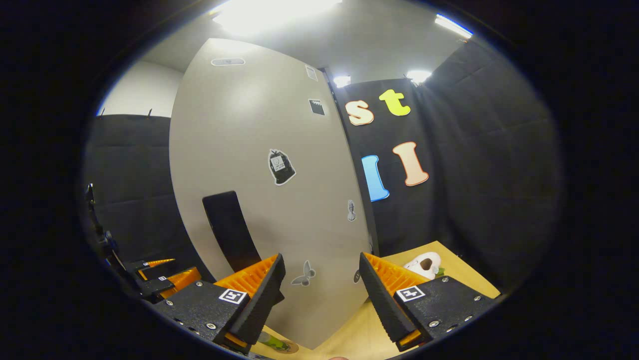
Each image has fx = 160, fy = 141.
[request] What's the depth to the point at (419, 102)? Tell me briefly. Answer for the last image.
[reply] Approximately 893 mm.
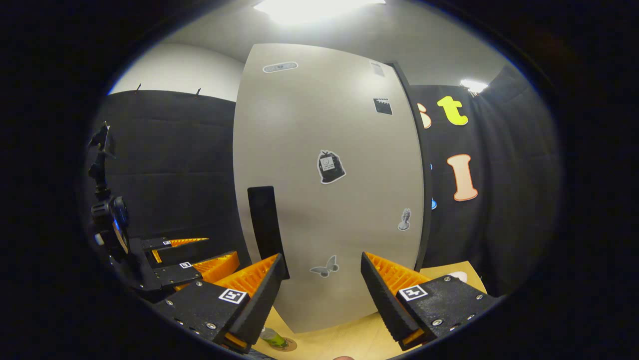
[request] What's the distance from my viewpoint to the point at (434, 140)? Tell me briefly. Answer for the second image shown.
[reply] Somewhere near 805 mm.
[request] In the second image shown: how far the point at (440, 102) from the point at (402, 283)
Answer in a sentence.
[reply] They're about 1321 mm apart.
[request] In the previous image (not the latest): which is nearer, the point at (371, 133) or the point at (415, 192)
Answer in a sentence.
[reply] It's the point at (415, 192).
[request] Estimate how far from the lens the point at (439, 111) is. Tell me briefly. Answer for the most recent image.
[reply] Close to 783 mm.
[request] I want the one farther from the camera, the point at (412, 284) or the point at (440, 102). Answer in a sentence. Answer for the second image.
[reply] That would be the point at (440, 102).
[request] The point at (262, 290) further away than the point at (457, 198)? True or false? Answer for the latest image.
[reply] False
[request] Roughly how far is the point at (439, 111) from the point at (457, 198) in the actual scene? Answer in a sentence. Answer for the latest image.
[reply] It comes to 680 mm.
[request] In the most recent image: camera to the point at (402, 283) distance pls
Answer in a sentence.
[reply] The camera is 80 mm from the point at (402, 283).
